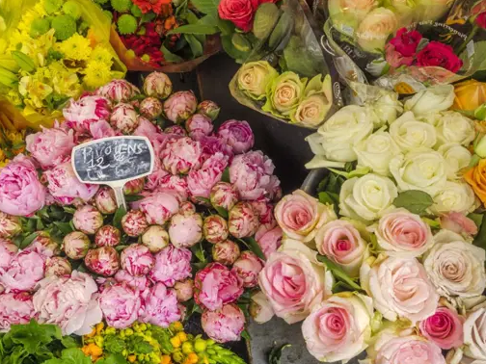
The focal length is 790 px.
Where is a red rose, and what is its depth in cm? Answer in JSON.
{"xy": [439, 57], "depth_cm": 80.5}
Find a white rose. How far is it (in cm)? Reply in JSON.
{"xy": [400, 289], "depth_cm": 78.5}
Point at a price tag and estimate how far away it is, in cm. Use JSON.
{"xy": [114, 162], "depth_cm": 90.3}
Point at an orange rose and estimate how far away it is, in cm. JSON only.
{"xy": [472, 94], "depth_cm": 87.8}
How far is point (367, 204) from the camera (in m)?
0.827
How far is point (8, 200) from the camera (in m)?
0.918
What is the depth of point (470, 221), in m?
0.829
